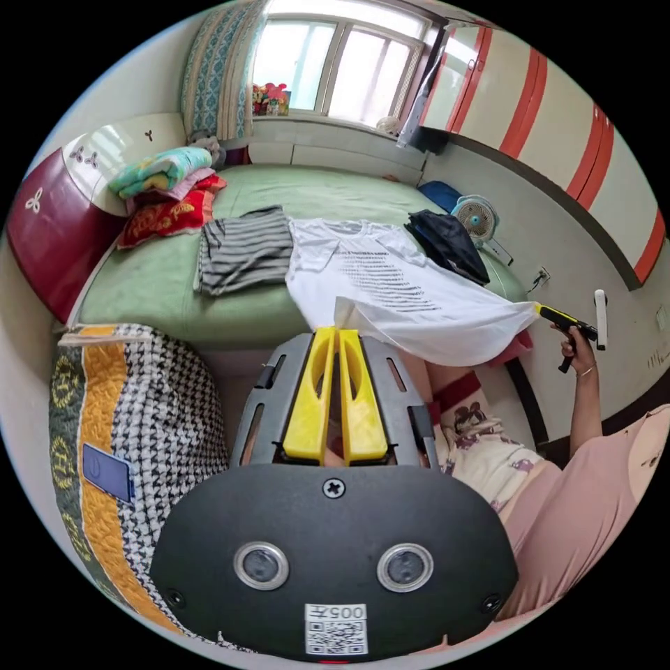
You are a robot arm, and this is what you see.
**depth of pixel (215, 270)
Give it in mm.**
429 mm.

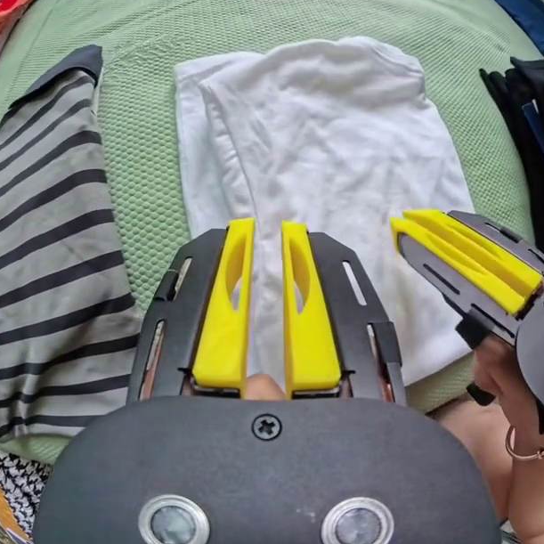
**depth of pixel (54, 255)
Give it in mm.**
162 mm.

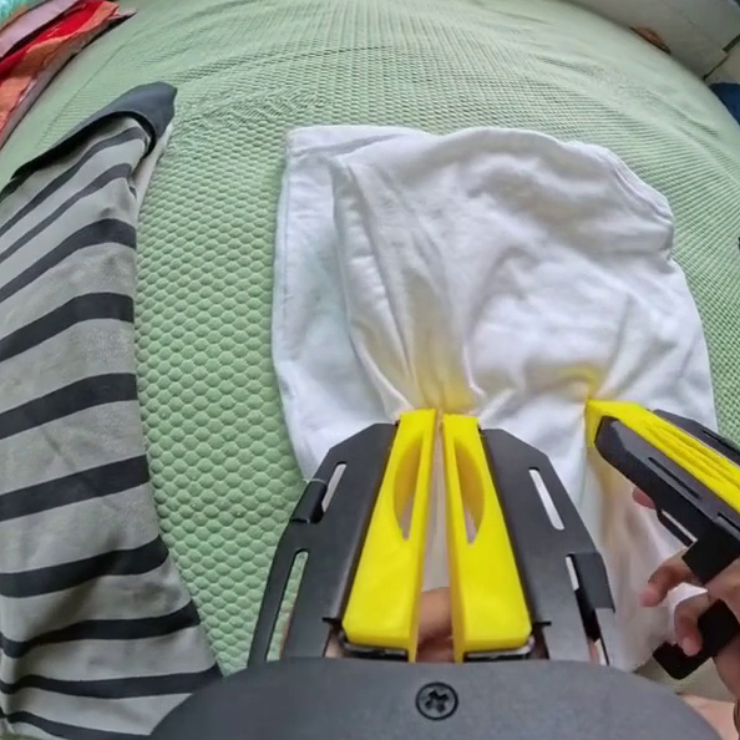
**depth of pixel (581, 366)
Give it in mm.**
171 mm.

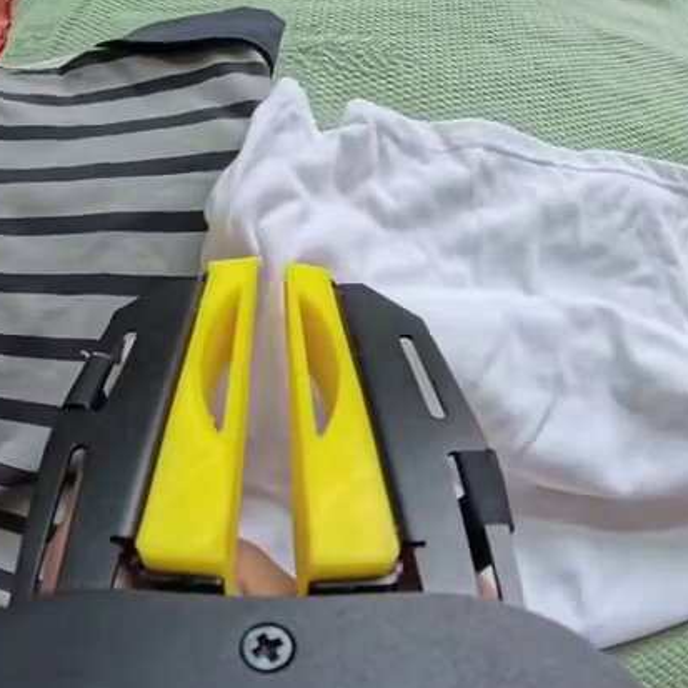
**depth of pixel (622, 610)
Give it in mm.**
251 mm.

